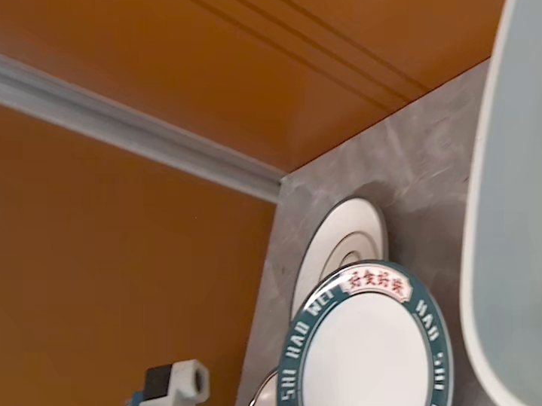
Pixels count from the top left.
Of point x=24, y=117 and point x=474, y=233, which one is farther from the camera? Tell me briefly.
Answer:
Farther: point x=24, y=117
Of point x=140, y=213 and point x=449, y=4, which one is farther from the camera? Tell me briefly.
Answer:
Farther: point x=140, y=213
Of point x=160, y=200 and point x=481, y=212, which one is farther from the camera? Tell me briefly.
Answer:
Farther: point x=160, y=200
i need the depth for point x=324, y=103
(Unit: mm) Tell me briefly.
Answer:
The depth is 664 millimetres.
